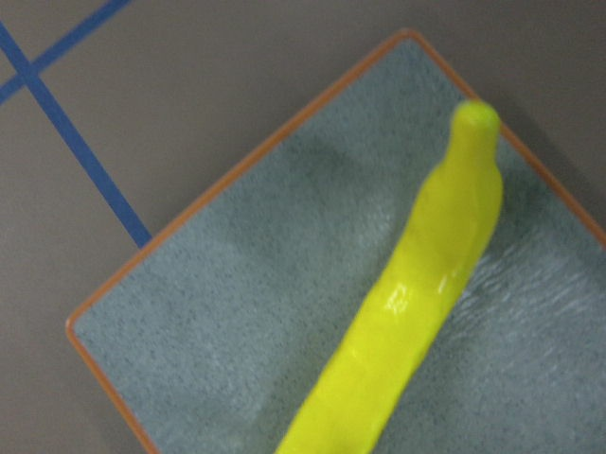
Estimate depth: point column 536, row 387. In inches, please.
8.0in from the camera.
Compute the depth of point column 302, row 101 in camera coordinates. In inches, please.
Somewhere near 9.9in.
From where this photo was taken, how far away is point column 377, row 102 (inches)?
I'd estimate 9.0in.
